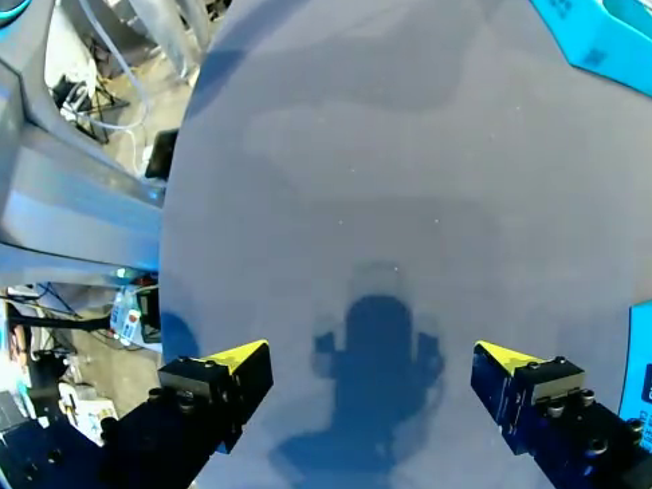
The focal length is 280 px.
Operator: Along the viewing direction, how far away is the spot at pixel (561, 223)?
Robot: about 24.7 cm
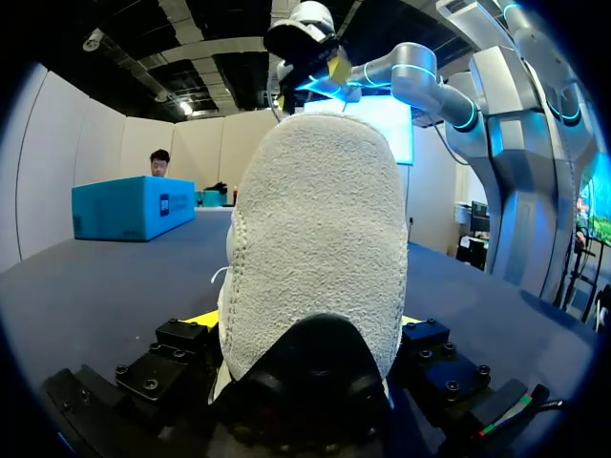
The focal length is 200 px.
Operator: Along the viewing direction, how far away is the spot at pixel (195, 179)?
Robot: about 232.3 cm
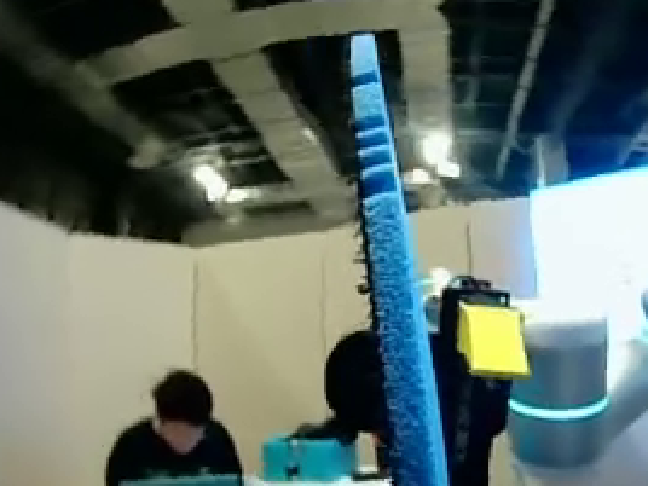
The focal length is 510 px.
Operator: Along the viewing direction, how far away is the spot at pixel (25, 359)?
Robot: about 202.3 cm
